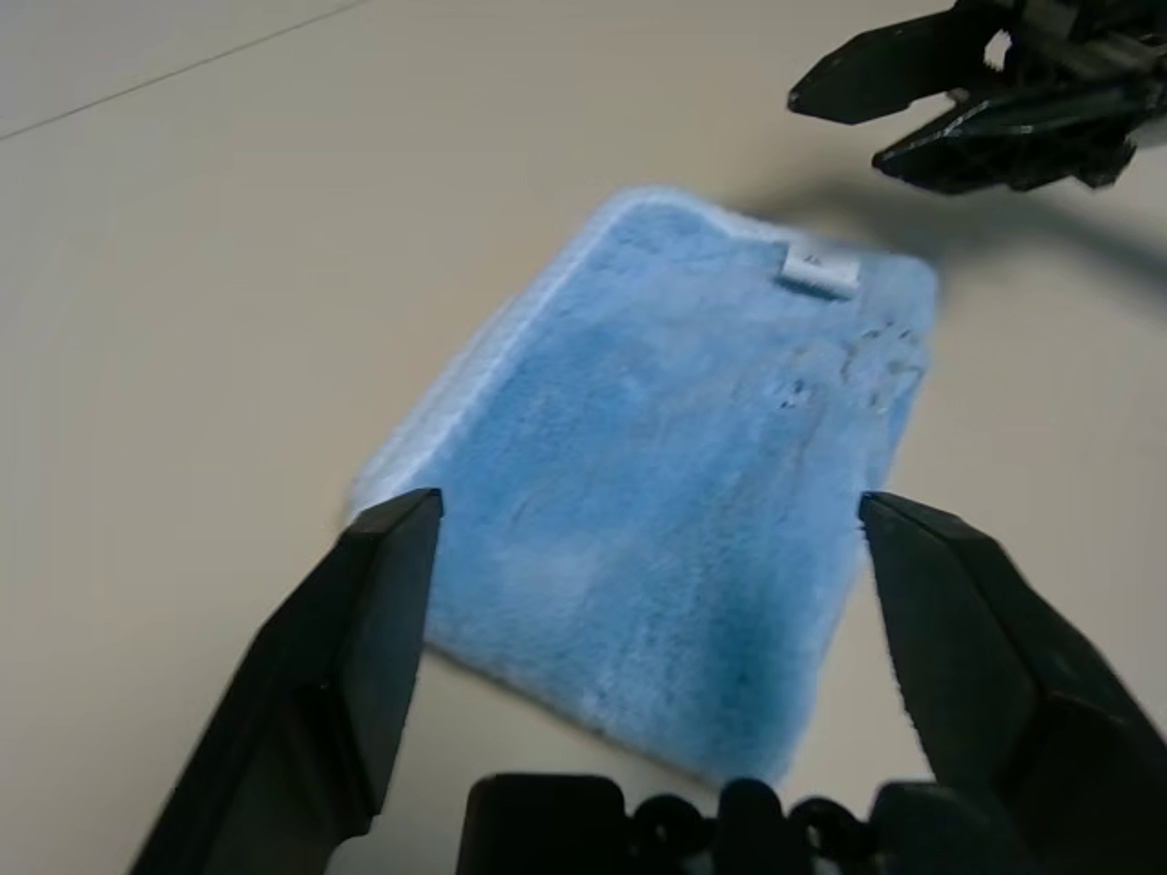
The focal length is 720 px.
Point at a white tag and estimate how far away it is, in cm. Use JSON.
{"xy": [815, 265], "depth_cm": 23.3}
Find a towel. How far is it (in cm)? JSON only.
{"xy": [653, 445], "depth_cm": 19.8}
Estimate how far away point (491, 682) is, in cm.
16.4
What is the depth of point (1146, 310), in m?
0.287
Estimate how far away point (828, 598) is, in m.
0.175
